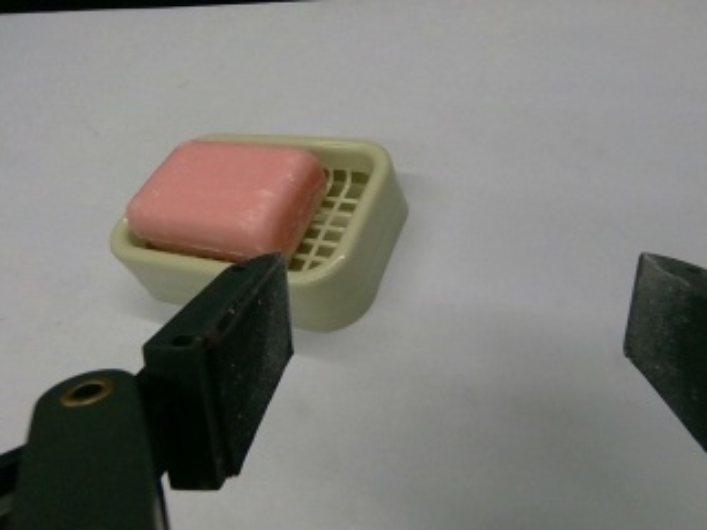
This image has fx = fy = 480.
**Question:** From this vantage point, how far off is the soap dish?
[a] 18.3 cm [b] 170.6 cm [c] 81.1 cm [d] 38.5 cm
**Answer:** a

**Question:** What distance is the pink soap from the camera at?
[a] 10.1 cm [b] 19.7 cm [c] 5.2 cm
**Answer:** b

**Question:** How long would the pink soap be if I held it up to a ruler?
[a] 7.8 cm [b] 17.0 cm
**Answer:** a

